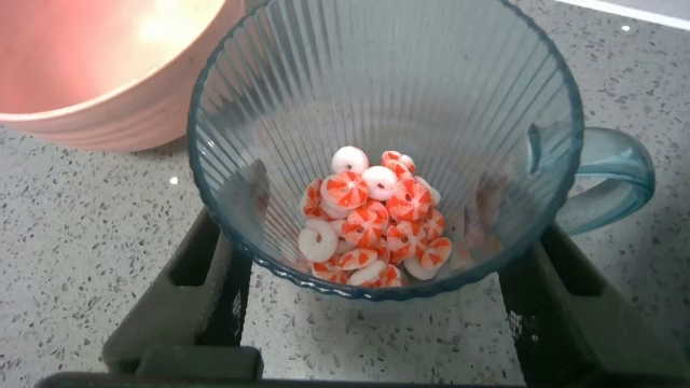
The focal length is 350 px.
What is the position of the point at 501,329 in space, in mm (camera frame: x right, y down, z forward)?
(69, 57, 151)

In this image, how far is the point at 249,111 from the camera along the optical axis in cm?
11.3

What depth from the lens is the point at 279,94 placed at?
4.88 inches

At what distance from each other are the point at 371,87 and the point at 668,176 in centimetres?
15.8

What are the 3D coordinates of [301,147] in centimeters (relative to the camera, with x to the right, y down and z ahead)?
(-1.7, -2.1, 14.3)

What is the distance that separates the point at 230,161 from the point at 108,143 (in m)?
0.100

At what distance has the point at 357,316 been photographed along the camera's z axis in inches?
6.29

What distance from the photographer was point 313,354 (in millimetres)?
155

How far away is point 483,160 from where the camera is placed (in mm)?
124

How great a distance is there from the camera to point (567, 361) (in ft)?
0.233

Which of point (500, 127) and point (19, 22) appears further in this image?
point (19, 22)

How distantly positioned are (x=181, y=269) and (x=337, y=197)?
0.223ft

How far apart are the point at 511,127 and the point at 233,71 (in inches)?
3.39

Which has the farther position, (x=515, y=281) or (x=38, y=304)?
(x=38, y=304)

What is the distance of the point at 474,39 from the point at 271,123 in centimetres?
7.3

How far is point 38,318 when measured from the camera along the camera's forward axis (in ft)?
0.573

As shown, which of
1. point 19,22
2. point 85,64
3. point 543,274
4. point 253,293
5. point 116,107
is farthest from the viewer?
point 85,64

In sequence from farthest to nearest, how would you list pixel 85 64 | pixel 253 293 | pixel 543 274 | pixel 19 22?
1. pixel 85 64
2. pixel 19 22
3. pixel 253 293
4. pixel 543 274

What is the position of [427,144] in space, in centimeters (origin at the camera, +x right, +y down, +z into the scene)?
(3.6, -2.2, 14.8)

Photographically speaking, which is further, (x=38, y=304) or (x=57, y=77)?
(x=57, y=77)

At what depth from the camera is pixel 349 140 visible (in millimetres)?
158

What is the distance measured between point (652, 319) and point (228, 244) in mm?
173

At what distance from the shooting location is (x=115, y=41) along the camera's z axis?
22.0 centimetres
